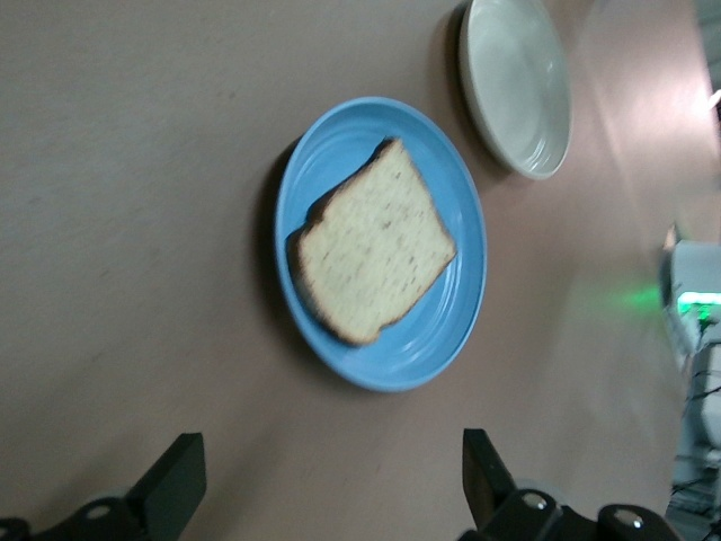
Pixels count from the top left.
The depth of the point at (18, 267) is 188 mm.
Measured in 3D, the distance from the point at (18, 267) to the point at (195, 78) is 134 mm.
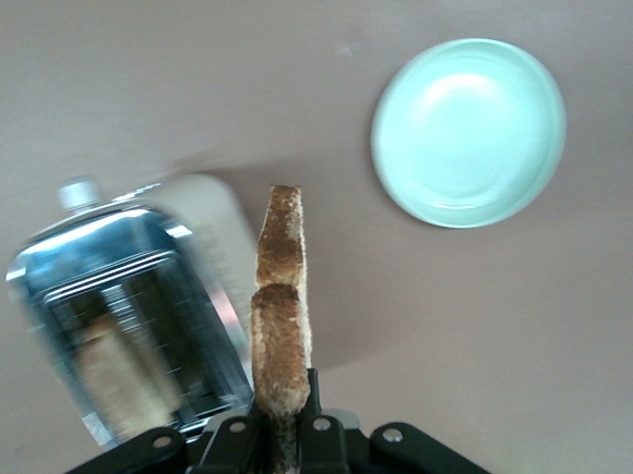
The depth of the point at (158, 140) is 471 mm.
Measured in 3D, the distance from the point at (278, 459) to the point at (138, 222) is 234 mm.
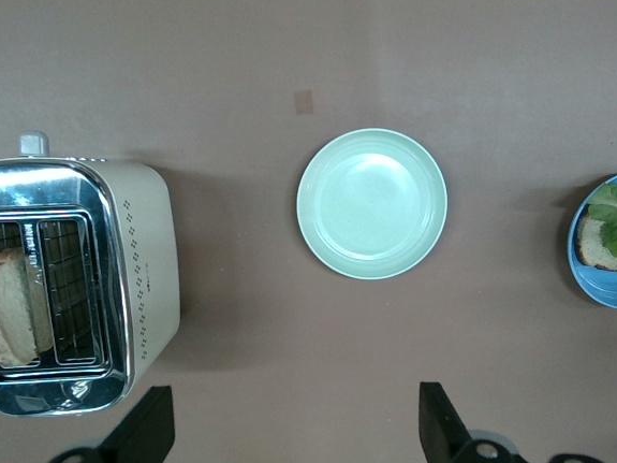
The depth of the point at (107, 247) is 391 mm.
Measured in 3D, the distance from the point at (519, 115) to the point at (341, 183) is 262 mm.
